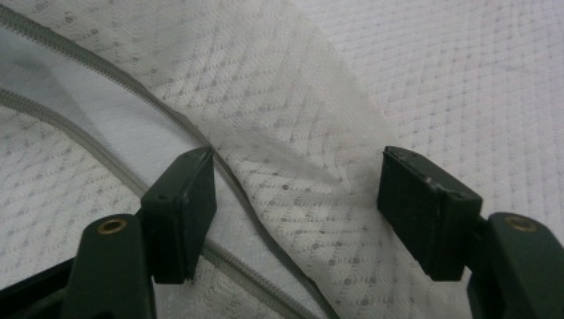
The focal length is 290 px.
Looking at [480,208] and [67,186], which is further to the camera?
[67,186]

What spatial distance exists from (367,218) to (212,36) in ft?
0.28

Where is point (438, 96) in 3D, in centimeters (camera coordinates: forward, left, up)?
(12.6, -6.8, 2.7)

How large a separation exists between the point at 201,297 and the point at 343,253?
0.05 metres

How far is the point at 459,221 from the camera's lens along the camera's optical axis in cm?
6.6

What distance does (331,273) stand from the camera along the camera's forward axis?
9.0 cm

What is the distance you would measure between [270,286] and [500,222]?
0.06m

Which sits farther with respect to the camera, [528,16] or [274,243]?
[528,16]

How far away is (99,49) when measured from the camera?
0.09m

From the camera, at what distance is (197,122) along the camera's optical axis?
0.331ft

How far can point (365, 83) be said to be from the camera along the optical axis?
0.13m

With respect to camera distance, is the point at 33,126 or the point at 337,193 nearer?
the point at 337,193

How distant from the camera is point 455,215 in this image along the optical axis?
0.215ft

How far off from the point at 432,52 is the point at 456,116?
0.118ft

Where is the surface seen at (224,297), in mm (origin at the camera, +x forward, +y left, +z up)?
(91, 18, -44)

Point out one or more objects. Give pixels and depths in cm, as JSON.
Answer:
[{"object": "zipper", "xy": [103, 68], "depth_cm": 9.7}]

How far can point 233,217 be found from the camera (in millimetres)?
92

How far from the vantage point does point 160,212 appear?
6.2 centimetres
